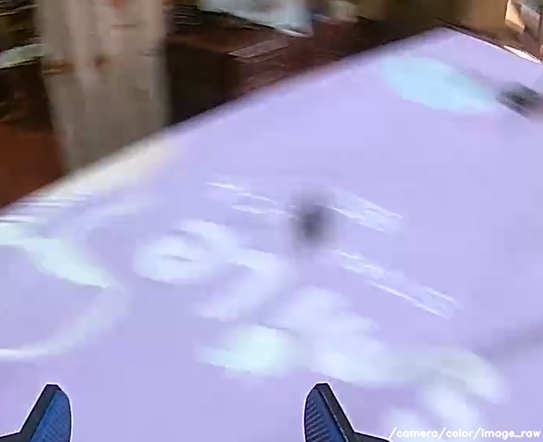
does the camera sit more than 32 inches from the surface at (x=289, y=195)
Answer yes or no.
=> No
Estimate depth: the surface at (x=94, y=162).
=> Approximately 75.6 inches
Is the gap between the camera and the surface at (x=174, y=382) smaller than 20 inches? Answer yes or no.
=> Yes
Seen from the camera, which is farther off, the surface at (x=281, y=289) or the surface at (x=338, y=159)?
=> The surface at (x=338, y=159)
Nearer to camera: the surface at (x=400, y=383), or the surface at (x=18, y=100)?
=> The surface at (x=400, y=383)
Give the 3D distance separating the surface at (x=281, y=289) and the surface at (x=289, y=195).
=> Approximately 4.0 inches
